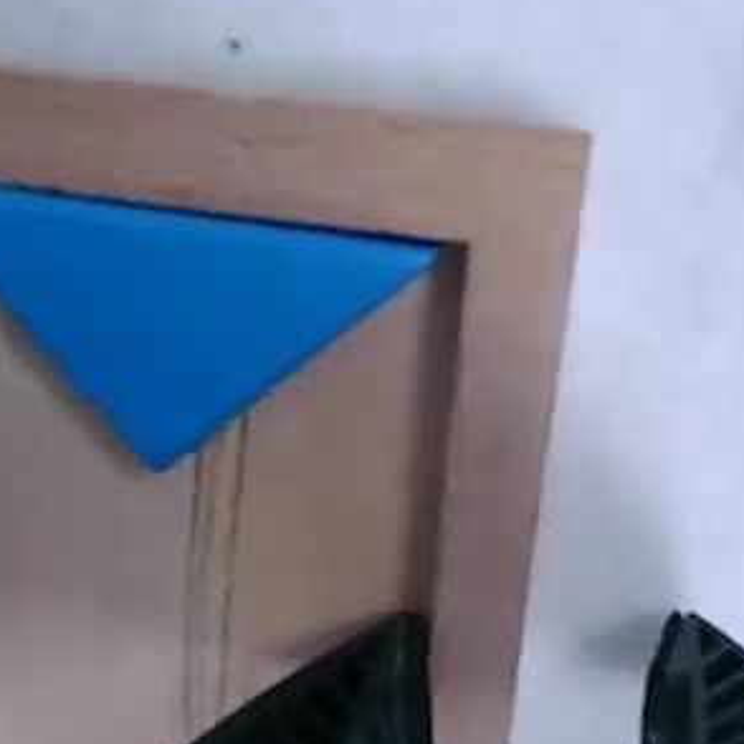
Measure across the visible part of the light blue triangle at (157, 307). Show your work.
Physical size ≈ 2.4 cm
Edges: (138, 454), (171, 211)
Size in pixels = √((171 - 138)² + (454 - 211)²) = 245 px
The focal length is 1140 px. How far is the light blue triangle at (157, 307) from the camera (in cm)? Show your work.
Depth = focal length × physical size / size in pixels = 1140 × 2.4 / 245 = 11.2 cm
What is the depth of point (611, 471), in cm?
11.5
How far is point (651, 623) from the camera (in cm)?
12.2
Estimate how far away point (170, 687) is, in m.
0.125
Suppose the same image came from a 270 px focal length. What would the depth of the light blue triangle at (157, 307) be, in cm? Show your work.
Depth = focal length × physical size / size in pixels = 270 × 2.4 / 245 = 2.6 cm
